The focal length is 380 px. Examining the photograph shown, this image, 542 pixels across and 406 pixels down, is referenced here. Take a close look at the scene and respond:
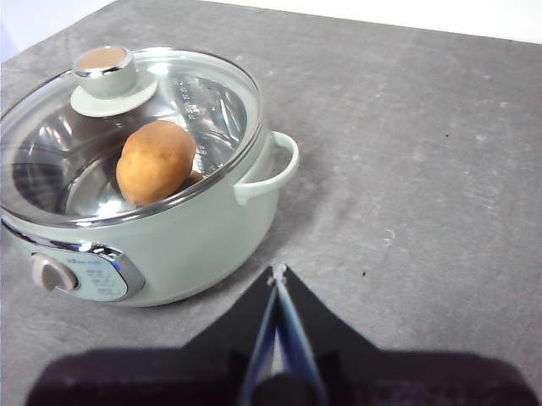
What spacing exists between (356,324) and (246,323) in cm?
27.1

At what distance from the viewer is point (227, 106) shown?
38.8 cm

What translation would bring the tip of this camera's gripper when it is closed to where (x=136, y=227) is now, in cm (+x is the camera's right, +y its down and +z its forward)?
(-9.8, -0.8, 13.3)

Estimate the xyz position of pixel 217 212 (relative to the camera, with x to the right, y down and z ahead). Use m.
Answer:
(-0.047, 0.008, 0.295)

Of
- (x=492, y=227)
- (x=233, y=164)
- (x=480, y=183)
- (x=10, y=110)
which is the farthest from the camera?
(x=480, y=183)

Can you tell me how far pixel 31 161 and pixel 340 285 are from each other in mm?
308

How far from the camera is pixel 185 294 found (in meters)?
0.337

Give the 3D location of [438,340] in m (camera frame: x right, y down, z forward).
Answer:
(0.134, 0.117, 0.322)

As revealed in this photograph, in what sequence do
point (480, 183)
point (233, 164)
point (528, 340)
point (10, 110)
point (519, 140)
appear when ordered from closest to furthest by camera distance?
point (233, 164) < point (528, 340) < point (10, 110) < point (480, 183) < point (519, 140)

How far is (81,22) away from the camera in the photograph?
848 millimetres

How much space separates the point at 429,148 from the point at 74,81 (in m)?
0.407

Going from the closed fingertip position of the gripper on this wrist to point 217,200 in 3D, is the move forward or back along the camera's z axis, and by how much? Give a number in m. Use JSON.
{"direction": "forward", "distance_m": 0.155}

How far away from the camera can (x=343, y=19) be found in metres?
0.741

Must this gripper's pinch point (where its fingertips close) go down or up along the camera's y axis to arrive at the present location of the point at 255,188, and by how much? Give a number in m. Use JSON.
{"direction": "up", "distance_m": 0.036}

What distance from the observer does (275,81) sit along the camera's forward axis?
2.012 ft

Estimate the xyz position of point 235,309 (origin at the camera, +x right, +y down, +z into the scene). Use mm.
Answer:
(-11, 27, 96)

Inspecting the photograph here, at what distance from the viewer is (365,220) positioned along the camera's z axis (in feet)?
1.354

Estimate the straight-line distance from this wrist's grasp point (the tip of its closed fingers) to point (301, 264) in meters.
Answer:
0.253

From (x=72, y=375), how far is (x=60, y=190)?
0.383 m

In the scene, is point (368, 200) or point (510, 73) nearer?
point (368, 200)

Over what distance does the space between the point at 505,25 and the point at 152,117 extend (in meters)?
0.588

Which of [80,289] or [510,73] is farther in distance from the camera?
[510,73]

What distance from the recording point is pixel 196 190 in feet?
0.902

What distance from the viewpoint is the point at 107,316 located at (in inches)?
14.25

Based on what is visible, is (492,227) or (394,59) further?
(394,59)

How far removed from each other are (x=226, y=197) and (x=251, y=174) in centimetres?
2.8

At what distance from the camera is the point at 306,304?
0.326 feet
